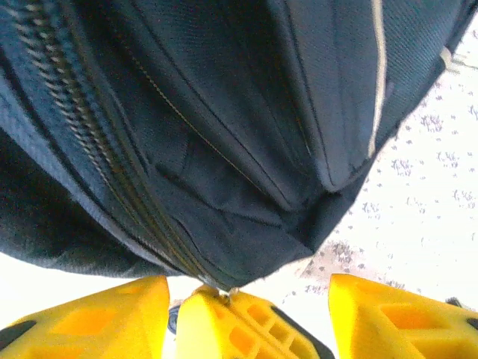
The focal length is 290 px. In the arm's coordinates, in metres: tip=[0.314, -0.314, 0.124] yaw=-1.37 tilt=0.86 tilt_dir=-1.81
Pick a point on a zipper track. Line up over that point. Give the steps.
Zipper track: at (97, 149)
Spot straight below the gripper: (204, 251)
Error right in the image ≈ -0.017 m
Error up in the image ≈ 0.049 m
Image right, in the arm's axes = (cos(yaw), sin(yaw)) = (cos(-1.37), sin(-1.37)) = (0.199, -0.980)
Image up, in the arm's axes = (-sin(yaw), cos(yaw)) = (0.980, 0.199)
Move = error right × image right + error up × image up = -0.017 × (0.199, -0.980) + 0.049 × (0.980, 0.199) = (0.045, 0.026) m
New position = tip + move = (0.314, -0.314) + (0.045, 0.026) = (0.359, -0.288) m
Distance to move = √(0.045² + 0.026²) = 0.052 m
Lined up to begin with (within 0.02 m)? 0.052 ≥ 0.02, so no
